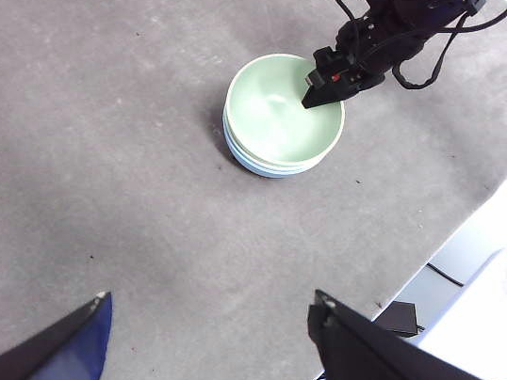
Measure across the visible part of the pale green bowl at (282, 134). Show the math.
True size ~ 14.7 cm
Edges: (245, 65), (318, 161)
Size in the image = sqrt((318 - 245)**2 + (161 - 65)**2) = 121 px
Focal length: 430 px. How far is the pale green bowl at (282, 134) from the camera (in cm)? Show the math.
Depth = focal length * true size / size in the image = 430 * 14.7 / 121 = 52.2 cm
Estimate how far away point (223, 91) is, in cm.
60.1
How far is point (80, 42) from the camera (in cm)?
60.7
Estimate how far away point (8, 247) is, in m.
0.47
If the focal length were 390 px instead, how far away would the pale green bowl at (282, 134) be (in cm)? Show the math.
Depth = focal length * true size / size in the image = 390 * 14.7 / 121 = 47.4 cm
